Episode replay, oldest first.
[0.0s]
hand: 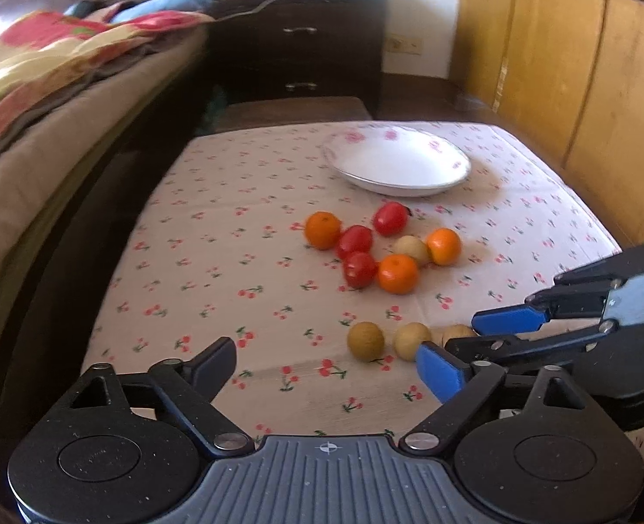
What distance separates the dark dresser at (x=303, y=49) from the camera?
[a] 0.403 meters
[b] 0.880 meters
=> [b]
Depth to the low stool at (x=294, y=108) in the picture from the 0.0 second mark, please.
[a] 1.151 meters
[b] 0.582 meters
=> [b]
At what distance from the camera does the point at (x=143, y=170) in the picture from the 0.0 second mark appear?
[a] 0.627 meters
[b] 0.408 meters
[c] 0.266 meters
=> [b]
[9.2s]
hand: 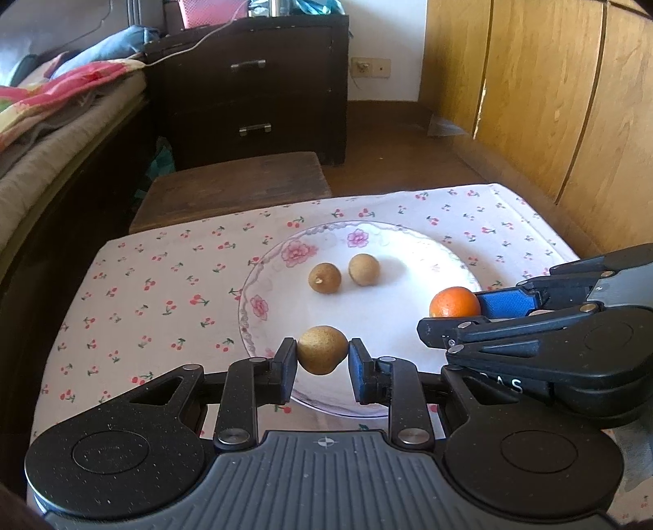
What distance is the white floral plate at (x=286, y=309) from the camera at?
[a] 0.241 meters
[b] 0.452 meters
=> [a]
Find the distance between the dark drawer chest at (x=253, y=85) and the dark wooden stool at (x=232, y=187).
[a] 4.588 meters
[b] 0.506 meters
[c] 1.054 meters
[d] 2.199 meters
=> [b]
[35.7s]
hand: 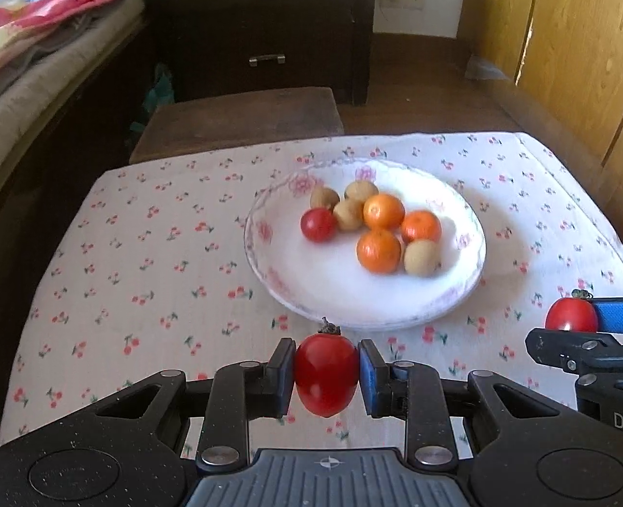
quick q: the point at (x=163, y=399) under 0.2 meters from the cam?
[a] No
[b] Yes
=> [b]
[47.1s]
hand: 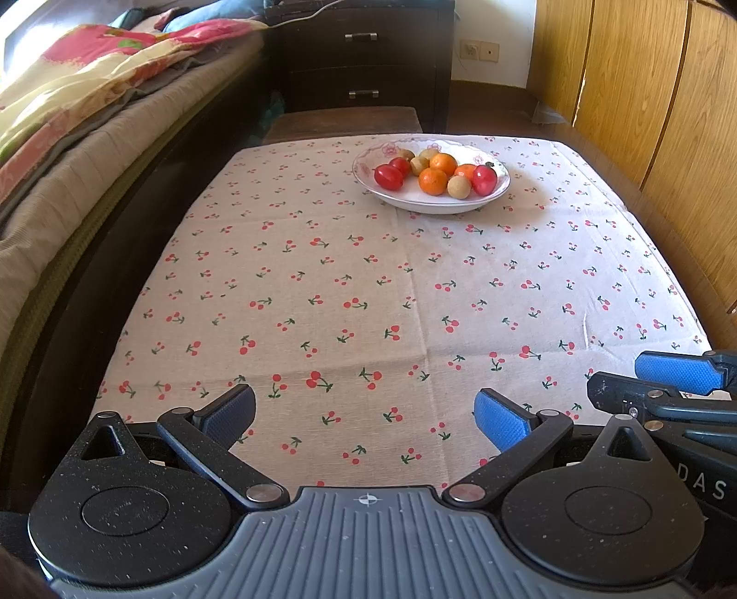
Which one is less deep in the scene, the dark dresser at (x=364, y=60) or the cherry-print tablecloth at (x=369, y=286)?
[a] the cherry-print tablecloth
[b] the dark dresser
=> [a]
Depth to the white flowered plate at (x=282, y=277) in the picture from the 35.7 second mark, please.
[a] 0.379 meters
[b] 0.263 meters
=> [b]
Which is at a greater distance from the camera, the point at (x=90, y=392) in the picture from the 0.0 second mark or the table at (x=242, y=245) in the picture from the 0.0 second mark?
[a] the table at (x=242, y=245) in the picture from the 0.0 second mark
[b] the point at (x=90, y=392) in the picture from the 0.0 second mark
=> [a]
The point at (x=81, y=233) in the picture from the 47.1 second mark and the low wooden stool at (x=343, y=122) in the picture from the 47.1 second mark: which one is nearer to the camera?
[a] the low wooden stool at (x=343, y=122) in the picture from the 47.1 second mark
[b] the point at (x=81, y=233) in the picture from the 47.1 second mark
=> [b]
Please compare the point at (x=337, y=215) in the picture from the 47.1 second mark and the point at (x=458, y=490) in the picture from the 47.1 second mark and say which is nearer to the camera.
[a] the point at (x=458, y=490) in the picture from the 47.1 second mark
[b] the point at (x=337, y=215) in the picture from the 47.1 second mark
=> [a]
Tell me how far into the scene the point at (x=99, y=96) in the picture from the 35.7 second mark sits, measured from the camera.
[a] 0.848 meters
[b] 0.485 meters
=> [b]
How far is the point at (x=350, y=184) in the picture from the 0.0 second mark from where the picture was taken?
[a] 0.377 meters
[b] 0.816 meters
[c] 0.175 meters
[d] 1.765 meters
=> [a]
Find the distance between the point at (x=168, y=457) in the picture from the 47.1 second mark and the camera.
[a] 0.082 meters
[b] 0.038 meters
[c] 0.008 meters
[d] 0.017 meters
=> [a]
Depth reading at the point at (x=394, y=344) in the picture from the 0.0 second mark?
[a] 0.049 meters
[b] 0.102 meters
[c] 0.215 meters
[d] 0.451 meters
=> [c]
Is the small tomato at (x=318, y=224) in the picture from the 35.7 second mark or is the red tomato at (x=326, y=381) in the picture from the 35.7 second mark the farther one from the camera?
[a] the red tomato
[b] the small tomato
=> [b]
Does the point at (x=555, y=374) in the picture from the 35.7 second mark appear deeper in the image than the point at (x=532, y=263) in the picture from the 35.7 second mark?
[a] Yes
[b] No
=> [b]
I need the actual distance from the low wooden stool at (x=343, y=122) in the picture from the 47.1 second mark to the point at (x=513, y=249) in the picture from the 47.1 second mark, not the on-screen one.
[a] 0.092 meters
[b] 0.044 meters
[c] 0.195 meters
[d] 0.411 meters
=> [d]
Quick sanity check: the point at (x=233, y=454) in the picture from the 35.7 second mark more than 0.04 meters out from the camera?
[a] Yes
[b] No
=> [a]
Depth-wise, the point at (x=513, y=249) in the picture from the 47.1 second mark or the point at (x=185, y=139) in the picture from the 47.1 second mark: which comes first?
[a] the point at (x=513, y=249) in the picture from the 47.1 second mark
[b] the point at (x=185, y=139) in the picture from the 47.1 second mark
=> [a]
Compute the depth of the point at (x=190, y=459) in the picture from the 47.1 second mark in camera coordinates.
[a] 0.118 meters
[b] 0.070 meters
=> [b]
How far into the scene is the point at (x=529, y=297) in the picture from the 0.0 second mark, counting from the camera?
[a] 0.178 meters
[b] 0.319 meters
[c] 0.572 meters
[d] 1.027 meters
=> [a]
